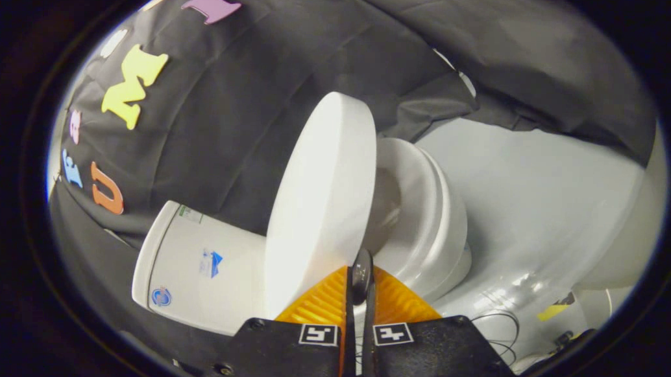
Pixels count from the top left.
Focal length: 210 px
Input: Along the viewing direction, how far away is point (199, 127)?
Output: It's 719 millimeters away.
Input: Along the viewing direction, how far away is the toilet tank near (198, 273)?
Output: It's 353 millimeters away.
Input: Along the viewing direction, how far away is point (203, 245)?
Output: It's 429 millimeters away.
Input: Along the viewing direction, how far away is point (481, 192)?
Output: It's 583 millimeters away.
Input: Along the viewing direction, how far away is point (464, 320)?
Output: It's 58 millimeters away.
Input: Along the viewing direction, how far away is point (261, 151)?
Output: It's 903 millimeters away.
